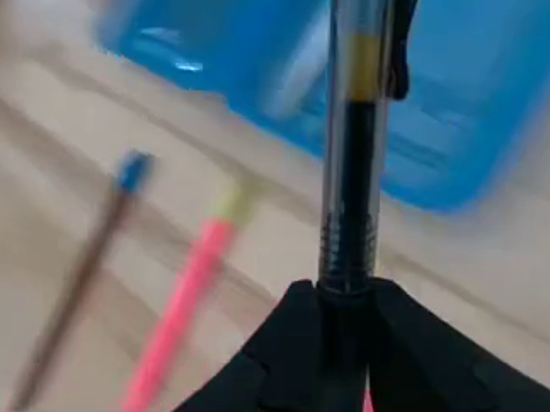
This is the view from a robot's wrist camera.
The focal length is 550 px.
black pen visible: yes
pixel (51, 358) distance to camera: 32.6 centimeters
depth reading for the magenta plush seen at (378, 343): not found
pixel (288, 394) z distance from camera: 6.3 centimeters
